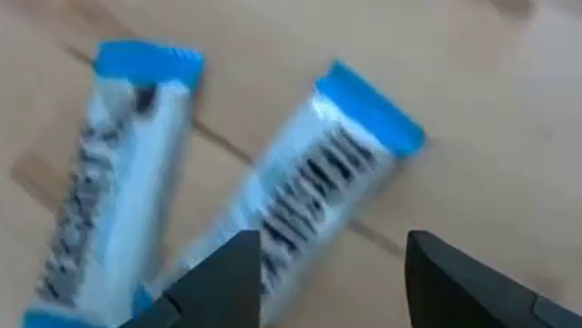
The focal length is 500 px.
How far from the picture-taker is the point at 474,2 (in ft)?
0.49

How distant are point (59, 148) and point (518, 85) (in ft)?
0.46

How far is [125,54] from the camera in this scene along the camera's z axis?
154mm

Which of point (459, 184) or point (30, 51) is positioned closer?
point (459, 184)

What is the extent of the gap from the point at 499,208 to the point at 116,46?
12.2 cm

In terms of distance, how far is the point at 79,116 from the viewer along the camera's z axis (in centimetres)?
15.9

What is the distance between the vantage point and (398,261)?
0.14 m

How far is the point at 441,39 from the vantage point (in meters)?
0.15

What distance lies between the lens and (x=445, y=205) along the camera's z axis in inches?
5.40

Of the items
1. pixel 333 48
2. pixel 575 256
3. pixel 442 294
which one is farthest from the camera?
pixel 333 48

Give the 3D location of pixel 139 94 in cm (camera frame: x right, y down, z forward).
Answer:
(-4.4, -2.0, 14.8)

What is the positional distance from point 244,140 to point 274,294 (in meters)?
0.05

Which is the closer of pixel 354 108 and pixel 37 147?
pixel 354 108

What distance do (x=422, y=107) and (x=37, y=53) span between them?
0.411 feet

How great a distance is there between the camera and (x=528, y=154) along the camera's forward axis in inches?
5.42

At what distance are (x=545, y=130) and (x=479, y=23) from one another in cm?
3.7

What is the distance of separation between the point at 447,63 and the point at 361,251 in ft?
0.20

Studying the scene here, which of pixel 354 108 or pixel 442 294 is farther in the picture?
pixel 354 108

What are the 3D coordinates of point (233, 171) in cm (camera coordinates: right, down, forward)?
(-1.7, 0.2, 14.8)

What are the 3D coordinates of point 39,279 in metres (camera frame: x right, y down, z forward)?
(-0.074, 0.034, 0.148)

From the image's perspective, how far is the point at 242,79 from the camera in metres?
0.15

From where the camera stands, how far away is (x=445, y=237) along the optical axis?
0.14m

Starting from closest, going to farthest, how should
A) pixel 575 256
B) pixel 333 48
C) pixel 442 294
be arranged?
pixel 442 294
pixel 575 256
pixel 333 48
